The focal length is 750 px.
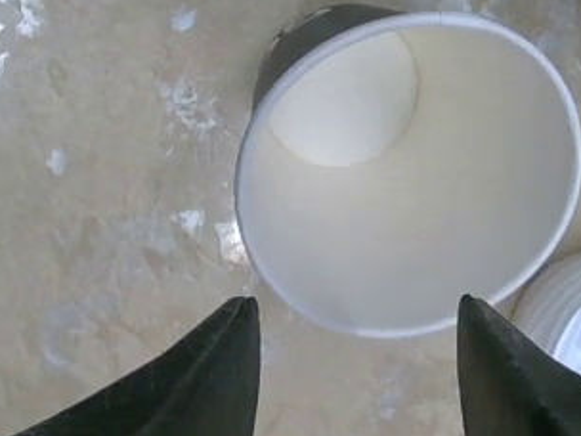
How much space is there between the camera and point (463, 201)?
23.1 cm

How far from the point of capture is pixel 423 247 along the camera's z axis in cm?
22.8

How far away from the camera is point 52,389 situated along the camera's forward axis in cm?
32.3

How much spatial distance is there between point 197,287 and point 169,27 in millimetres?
105

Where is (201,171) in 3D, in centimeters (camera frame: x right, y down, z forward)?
(-3.4, -1.8, 29.4)

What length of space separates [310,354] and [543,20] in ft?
0.562

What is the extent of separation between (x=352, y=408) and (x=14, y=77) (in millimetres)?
200

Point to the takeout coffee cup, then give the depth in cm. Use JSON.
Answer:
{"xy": [408, 173], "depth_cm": 27.4}

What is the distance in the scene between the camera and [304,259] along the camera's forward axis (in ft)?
0.707

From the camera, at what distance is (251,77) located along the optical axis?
283mm

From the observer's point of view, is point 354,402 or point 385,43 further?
point 354,402

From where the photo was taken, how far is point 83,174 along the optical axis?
28.9cm

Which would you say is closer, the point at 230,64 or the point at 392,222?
the point at 392,222

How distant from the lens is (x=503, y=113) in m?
0.218

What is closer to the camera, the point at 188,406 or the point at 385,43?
the point at 188,406

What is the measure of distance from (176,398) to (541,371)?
4.8 centimetres

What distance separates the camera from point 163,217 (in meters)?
0.300

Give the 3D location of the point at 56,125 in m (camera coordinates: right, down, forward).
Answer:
(-0.084, -0.033, 0.281)
